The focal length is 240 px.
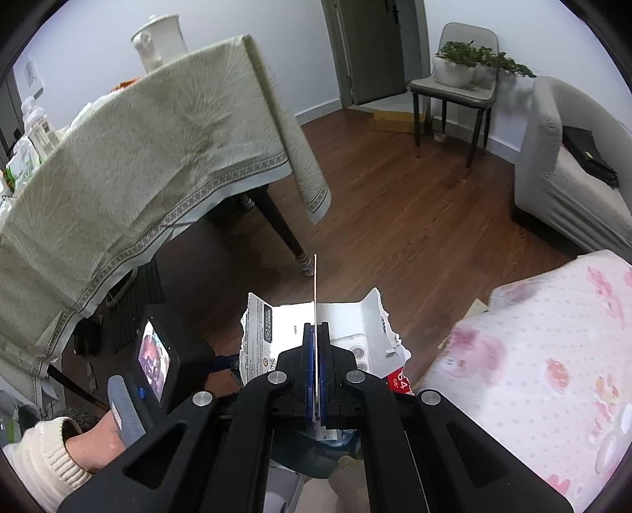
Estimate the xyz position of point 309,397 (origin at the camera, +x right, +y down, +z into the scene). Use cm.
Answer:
(-0.2, 4.4, 7.3)

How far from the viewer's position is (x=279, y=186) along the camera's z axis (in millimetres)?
1204

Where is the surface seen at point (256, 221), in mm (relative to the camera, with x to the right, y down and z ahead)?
(-268, -201, 1061)

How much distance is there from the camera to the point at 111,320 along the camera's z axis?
2.872 feet

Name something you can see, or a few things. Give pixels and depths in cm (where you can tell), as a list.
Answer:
- torn white cardboard package (348, 336): 13.2 cm
- beige cloth (130, 158): 26.3 cm
- pink-patterned cover (533, 355)
- grey sofa (569, 174)
- chair (454, 95): 73.8 cm
- teal bin (312, 454)

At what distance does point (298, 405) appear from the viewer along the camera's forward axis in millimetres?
69

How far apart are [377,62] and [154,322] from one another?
8.483 feet

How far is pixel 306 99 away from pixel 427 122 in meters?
0.973

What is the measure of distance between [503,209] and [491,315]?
1.017 meters

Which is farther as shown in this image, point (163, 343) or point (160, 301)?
point (160, 301)

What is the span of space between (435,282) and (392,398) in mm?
745

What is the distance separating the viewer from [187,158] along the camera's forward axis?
0.334 m

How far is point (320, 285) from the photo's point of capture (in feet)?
2.614

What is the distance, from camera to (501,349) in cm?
12.2

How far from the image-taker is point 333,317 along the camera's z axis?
140mm

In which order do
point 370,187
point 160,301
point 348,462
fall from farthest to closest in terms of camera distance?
point 370,187 → point 160,301 → point 348,462

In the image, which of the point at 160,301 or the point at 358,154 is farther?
the point at 358,154

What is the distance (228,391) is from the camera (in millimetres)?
636
